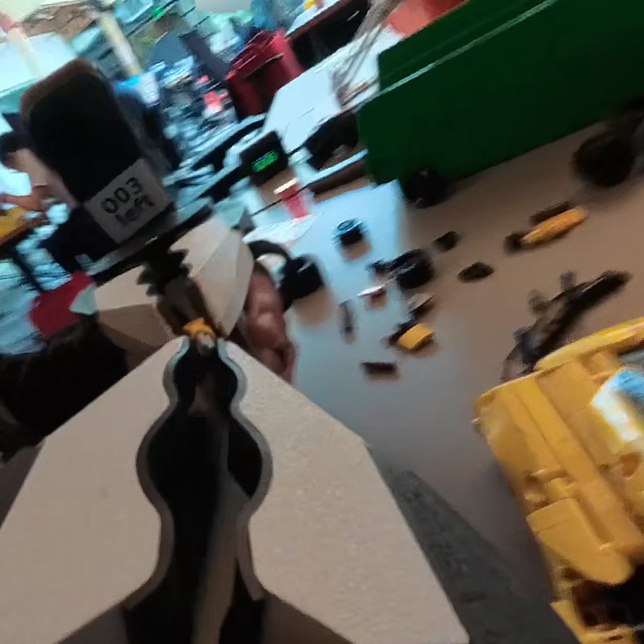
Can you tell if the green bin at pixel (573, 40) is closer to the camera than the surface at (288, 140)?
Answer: yep
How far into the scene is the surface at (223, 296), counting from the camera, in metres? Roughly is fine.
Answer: 0.17 m
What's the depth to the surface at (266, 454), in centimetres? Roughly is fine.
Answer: 9 cm
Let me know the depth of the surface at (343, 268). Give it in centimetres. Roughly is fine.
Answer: 51 cm
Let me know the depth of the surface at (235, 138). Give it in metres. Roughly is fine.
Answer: 1.49 m
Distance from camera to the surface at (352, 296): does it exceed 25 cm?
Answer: yep
